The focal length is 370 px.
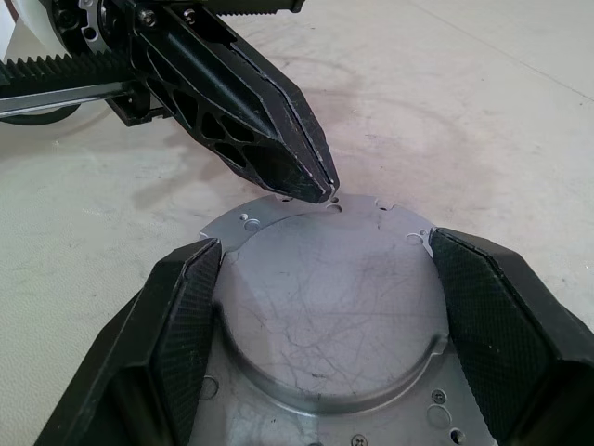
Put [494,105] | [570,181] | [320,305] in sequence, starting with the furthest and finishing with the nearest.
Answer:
[494,105] → [570,181] → [320,305]

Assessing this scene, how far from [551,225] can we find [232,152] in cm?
13.1

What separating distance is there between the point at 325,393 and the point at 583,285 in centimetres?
11.1

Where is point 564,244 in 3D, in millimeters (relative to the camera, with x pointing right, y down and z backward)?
(106, 9, -141)

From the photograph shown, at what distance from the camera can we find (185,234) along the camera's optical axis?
0.150 m

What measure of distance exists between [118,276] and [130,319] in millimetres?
79

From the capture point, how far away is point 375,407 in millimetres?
77

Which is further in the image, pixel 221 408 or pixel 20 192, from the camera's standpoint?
pixel 20 192

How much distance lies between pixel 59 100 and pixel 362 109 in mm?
155

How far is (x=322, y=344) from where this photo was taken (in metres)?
0.083

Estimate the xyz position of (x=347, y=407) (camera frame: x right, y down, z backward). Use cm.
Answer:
(1.2, 3.8, -7.6)

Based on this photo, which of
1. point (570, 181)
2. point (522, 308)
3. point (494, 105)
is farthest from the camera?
point (494, 105)

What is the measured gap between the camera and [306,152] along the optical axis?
99 mm

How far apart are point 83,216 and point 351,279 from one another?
0.408 ft

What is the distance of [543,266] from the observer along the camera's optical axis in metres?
0.135

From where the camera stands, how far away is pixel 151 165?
7.23 inches

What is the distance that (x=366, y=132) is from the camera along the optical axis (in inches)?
7.81

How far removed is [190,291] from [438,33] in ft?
1.025

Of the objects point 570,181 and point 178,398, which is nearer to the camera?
point 178,398

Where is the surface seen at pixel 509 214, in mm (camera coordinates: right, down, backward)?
(92, -3, -153)

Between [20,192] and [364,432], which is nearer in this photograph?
[364,432]

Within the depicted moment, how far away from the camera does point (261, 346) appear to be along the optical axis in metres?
0.082

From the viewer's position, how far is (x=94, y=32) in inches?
4.64
